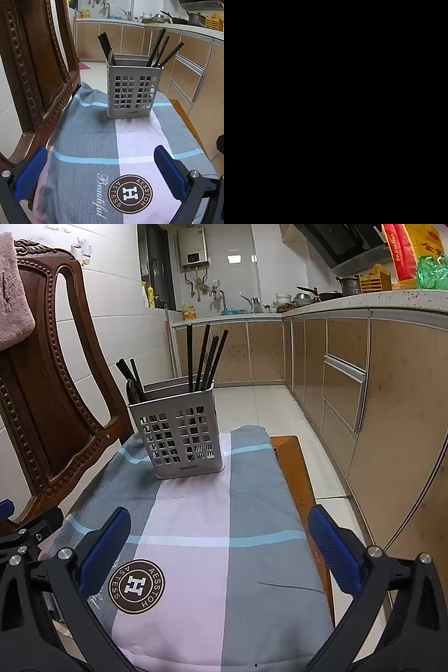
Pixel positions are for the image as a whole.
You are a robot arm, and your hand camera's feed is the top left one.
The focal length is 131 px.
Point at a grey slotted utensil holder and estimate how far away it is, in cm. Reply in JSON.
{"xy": [132, 92], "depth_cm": 33.4}
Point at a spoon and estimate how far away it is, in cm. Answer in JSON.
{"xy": [111, 56], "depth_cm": 29.3}
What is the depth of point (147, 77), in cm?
31.1
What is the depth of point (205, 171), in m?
0.20
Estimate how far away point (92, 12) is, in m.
2.10
